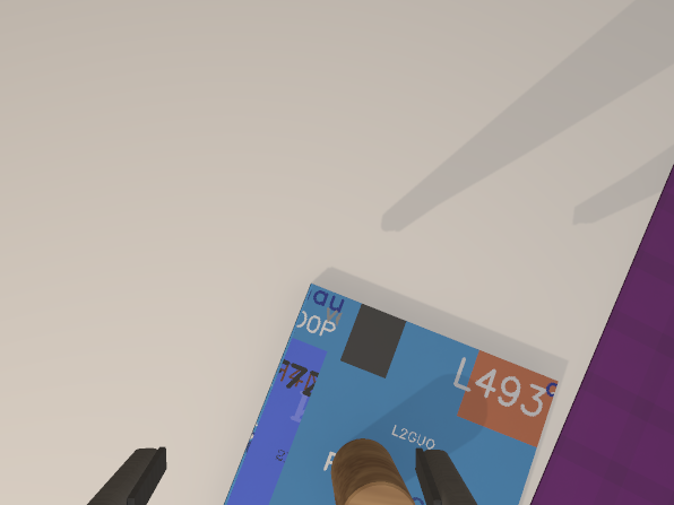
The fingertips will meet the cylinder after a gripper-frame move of 3 centimeters right, 4 centimeters down and 5 centimeters forward.
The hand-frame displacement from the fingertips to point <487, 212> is 10 centimeters right, 6 centimeters up and 13 centimeters forward.
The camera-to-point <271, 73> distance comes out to 25 centimeters.
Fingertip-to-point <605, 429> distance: 20 centimeters.
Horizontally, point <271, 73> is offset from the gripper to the left.
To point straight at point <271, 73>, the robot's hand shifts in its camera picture up.
